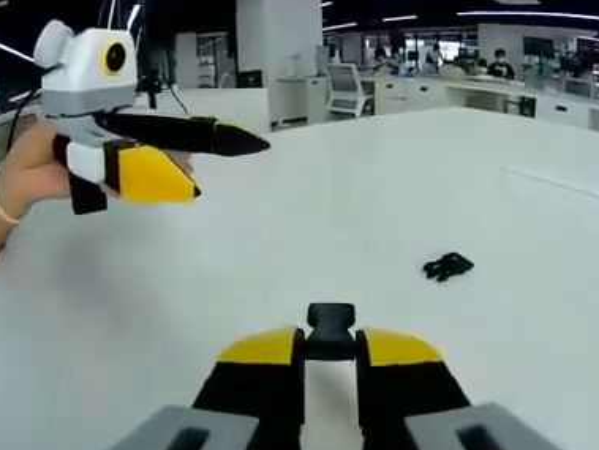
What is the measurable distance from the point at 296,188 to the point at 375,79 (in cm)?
308.9

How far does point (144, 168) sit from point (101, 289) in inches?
4.74

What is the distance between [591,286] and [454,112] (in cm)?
82.0

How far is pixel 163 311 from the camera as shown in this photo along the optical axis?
0.194 m

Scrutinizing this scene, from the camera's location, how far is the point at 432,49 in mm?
4606

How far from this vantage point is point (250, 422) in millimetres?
64

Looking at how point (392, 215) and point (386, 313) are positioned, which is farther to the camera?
point (392, 215)

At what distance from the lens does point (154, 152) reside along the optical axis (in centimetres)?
15.3

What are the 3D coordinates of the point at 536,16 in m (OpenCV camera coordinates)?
(4.078, -3.559, 3.821)

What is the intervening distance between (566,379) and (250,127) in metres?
2.254

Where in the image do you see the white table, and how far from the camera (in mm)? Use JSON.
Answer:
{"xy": [590, 285], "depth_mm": 159}

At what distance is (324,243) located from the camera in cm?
25.6

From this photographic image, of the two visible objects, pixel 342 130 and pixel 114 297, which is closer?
pixel 114 297

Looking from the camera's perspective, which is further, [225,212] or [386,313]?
[225,212]

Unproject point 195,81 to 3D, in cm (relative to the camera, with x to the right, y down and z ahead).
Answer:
(-179.9, -234.1, 500.4)

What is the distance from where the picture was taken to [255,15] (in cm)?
441.1

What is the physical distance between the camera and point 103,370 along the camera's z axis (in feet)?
0.482

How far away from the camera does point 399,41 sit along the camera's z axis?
4.728m
